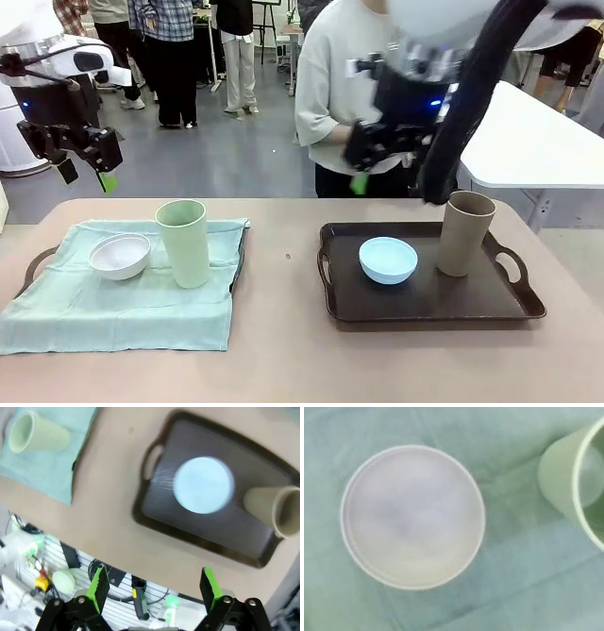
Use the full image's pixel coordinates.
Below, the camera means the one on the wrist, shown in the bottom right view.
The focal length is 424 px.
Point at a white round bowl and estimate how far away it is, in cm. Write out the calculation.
Location: (414, 517)
Edges: (340, 517), (485, 517)
Span in pixels = 485 - 340 = 145 px
True span ≈ 12.2 cm
Depth = focal length · true span / span in pixels = 424 · 12.2 / 145 = 35.7 cm
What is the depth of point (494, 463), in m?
0.362
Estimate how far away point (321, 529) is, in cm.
37.0
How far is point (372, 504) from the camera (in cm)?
35.8
